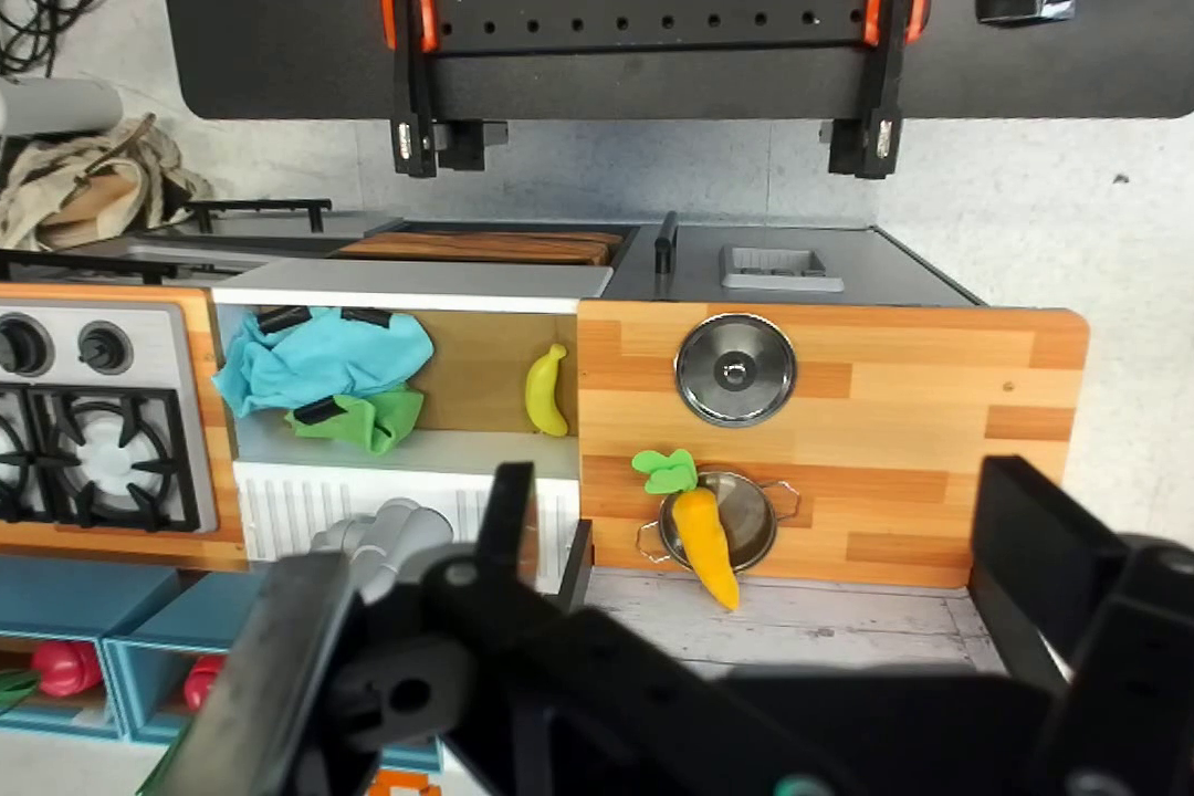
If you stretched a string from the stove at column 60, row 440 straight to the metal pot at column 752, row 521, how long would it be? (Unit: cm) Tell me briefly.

63.1 cm or so.

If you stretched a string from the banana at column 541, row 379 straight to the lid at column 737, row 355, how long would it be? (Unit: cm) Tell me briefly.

20.1 cm or so.

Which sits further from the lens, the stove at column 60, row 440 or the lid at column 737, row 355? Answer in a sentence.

The stove is more distant.

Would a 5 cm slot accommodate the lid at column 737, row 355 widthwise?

no

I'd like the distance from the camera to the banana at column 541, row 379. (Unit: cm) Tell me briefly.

About 75.4 cm.

